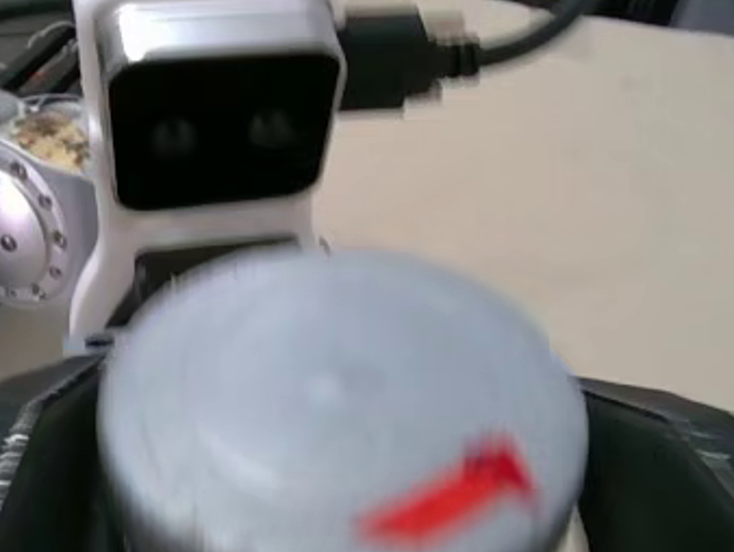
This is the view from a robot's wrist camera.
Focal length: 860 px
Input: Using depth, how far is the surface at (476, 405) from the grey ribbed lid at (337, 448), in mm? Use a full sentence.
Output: The distance separating the surface at (476, 405) and the grey ribbed lid at (337, 448) is roughly 15 mm.
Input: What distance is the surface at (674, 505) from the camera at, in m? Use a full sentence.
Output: The camera sees the surface at (674, 505) at a depth of 0.076 m.
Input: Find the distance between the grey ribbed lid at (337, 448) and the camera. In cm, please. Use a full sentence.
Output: The distance between the lens and the grey ribbed lid at (337, 448) is 7.8 cm.
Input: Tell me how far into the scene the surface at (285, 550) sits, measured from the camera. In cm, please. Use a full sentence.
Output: Relative to the camera, the surface at (285, 550) sits at a depth of 6.9 cm.
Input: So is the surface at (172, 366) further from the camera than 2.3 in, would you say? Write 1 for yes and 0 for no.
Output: 1
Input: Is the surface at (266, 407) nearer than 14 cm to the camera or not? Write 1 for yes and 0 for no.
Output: 1
